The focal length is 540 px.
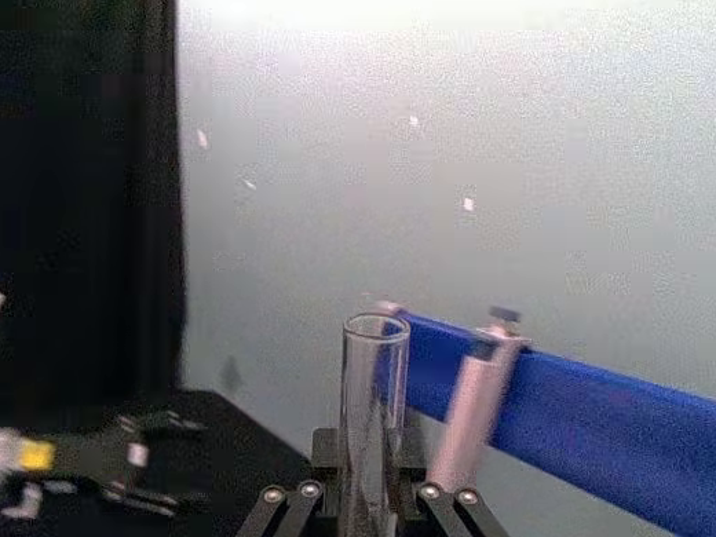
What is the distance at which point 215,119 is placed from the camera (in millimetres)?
931

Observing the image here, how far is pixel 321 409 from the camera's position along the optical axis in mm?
732

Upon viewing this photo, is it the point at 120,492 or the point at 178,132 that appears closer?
the point at 120,492

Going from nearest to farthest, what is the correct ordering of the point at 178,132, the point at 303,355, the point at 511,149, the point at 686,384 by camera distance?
the point at 686,384
the point at 511,149
the point at 303,355
the point at 178,132

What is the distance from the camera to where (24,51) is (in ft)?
2.916

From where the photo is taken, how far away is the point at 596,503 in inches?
17.13

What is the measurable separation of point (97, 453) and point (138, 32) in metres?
0.840

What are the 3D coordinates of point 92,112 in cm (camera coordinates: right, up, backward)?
(-48.0, 28.3, -96.5)

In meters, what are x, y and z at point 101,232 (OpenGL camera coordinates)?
(-0.481, 0.068, -0.998)

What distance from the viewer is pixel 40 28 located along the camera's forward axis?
90.0 centimetres

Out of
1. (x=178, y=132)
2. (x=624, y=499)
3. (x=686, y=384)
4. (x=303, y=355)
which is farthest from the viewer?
(x=178, y=132)

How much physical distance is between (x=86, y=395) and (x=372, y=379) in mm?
1051

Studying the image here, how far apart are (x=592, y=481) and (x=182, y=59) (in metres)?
1.003

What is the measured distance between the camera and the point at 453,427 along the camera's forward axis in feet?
1.132

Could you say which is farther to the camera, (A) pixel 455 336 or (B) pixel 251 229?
(B) pixel 251 229

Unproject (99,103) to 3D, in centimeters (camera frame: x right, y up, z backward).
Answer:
(-47.1, 30.0, -97.1)

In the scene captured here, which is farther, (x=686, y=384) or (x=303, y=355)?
(x=303, y=355)

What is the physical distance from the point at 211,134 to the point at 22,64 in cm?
32.9

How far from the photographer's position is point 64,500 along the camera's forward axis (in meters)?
0.601

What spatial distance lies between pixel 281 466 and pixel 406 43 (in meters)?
0.547

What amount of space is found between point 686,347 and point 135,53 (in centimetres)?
100.1

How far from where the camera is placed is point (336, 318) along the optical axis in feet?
2.287

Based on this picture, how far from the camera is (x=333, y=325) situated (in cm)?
70.3
